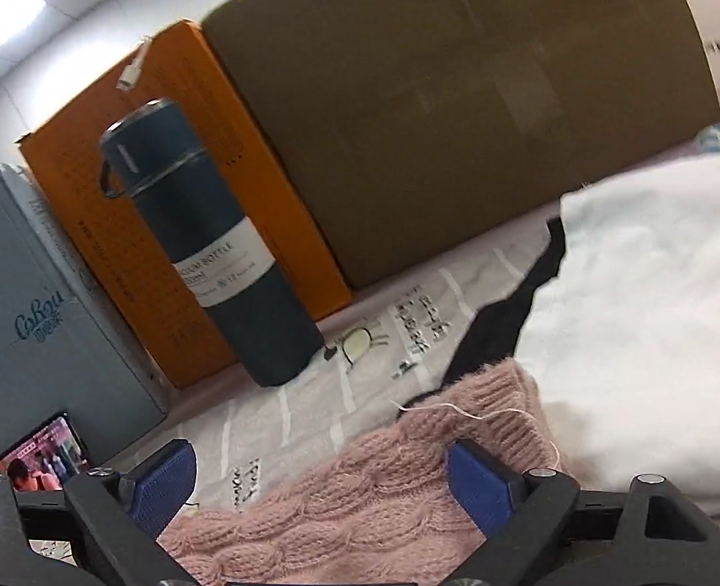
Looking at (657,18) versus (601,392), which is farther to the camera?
(657,18)

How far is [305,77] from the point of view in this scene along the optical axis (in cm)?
37.0

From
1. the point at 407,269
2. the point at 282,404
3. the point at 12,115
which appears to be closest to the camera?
the point at 282,404

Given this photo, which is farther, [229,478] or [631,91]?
[631,91]

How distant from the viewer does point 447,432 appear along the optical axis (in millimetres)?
150

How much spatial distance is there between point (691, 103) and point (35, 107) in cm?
422.8

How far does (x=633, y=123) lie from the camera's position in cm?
37.7

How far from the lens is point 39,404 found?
0.360 m

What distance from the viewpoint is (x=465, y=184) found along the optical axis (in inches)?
15.99

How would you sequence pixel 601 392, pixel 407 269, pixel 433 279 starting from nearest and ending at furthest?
pixel 601 392 < pixel 433 279 < pixel 407 269

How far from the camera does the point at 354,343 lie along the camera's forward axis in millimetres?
344

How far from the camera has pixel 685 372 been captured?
149mm

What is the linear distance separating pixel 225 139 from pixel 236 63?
0.214ft

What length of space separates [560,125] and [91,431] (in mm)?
484

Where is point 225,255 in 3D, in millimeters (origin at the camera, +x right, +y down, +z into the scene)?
(-91, -26, 331)

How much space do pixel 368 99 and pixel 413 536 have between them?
0.332 meters

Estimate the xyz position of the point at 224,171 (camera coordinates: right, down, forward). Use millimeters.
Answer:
(-106, -97, 376)

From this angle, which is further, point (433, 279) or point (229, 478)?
point (433, 279)

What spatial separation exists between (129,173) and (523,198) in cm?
31.3

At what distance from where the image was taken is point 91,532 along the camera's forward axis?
64mm

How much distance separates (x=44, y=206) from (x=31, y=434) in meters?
0.203

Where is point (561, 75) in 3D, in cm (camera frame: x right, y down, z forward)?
(17.1, -18.2, 36.5)

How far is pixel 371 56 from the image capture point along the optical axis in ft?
1.194
